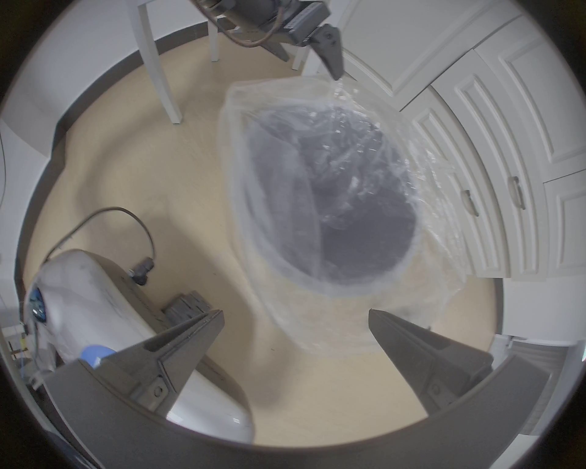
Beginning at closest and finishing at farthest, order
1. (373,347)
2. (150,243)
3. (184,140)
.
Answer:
(150,243) < (184,140) < (373,347)

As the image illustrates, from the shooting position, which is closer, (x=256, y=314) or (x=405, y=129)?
(x=256, y=314)

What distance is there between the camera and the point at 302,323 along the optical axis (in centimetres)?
35.6

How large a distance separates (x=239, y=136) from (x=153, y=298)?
1.528 ft

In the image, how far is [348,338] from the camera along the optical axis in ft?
1.24

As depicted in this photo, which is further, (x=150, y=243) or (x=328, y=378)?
(x=328, y=378)

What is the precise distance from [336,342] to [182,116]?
78.4 cm

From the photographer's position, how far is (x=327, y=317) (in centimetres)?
37.1

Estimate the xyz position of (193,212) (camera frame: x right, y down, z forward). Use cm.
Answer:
(-23.3, -5.2, 33.2)

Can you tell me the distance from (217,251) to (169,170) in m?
0.25

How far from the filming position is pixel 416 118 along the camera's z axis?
1.161ft

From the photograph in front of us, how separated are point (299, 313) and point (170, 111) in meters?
0.61

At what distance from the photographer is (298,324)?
0.35 meters

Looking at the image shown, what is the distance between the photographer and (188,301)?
22.3cm

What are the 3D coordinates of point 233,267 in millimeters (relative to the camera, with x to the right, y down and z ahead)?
(-135, 73, 339)

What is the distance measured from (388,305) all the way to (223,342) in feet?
1.53

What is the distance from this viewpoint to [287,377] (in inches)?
13.00

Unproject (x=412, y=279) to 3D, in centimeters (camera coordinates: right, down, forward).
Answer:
(40.4, 15.1, 44.4)

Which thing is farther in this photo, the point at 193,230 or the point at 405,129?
the point at 405,129

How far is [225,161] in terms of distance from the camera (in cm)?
36.1

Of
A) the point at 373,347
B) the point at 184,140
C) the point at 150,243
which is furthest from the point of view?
the point at 373,347

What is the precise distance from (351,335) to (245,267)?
13.38 inches

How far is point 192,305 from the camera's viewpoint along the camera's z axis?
0.730 ft
